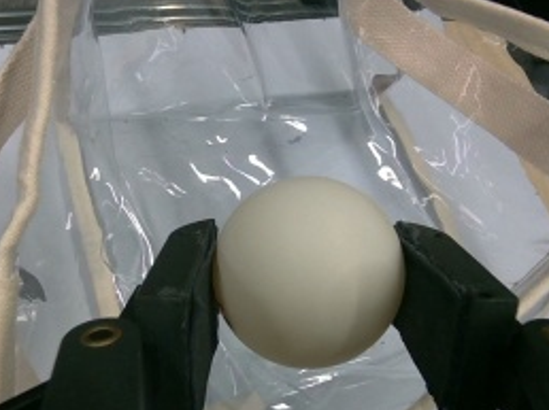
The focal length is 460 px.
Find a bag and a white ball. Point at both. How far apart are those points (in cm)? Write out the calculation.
Bag: at (181, 109), depth ~ 32.4 cm
White ball: at (309, 268), depth ~ 8.2 cm
Offset in the image plane ~ 11.4 cm
Depth offset = 32.4 - 8.2 = 24.2 cm
Straight-line distance = sqrt(offset in the image plane**2 + depth offset**2) = sqrt(11.4**2 + 24.2**2) = 26.8 cm
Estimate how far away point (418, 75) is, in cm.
23.8
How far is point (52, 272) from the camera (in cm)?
26.2
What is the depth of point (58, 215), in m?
0.275
